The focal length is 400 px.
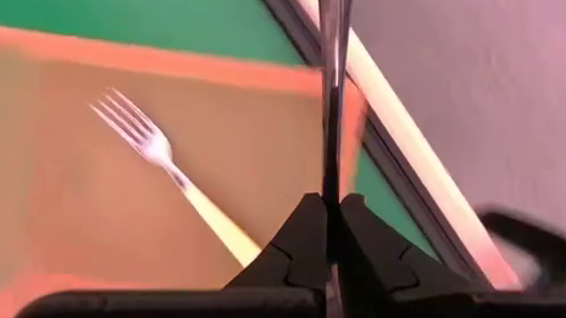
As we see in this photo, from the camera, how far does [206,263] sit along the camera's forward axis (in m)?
0.32

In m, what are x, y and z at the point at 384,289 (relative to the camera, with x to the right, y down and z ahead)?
(0.016, 0.020, 0.062)

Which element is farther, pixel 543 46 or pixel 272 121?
pixel 543 46

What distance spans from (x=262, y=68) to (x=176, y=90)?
71mm

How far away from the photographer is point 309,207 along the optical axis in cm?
9.4

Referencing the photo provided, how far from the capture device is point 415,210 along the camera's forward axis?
313 millimetres

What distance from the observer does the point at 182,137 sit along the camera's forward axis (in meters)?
0.32

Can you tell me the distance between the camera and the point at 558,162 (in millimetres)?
1059

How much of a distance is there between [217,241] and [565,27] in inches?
45.85

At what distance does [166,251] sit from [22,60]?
188 millimetres

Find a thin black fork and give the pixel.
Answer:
[332,57]

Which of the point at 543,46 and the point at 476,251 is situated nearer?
the point at 476,251

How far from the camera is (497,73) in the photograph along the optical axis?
40.86 inches

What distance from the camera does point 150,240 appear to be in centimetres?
32.2

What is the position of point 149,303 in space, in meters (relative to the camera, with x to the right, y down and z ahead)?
(-0.012, 0.013, 0.036)

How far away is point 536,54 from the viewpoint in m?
1.04

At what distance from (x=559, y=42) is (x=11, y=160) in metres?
1.25
